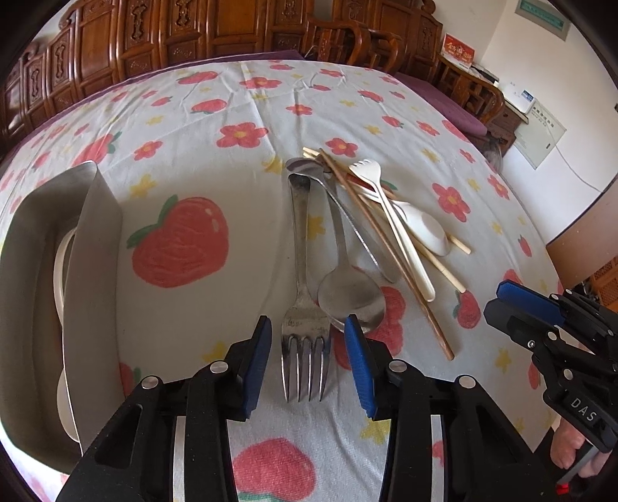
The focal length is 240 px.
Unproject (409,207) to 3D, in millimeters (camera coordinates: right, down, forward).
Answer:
(83, -45, 180)

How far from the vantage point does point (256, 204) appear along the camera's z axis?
177mm

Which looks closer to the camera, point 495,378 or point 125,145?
point 495,378

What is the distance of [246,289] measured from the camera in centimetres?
14.4

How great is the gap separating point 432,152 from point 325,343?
29.5 centimetres

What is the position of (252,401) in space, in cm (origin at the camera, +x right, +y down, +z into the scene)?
(-2.0, 5.0, 7.4)

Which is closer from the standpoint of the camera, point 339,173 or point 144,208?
point 144,208

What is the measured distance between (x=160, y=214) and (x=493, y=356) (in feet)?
0.986

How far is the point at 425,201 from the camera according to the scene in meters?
0.215

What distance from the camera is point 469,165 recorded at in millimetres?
286

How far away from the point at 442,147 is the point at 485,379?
0.319 meters

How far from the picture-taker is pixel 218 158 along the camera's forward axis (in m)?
0.197

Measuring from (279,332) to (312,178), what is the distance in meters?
0.130

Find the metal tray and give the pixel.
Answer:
[93,270]

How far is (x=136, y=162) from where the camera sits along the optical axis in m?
0.183

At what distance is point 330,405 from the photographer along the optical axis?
0.391 ft

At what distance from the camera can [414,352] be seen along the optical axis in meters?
0.141

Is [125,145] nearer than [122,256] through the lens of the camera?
No

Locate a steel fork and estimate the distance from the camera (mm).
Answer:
(305, 309), 138 mm
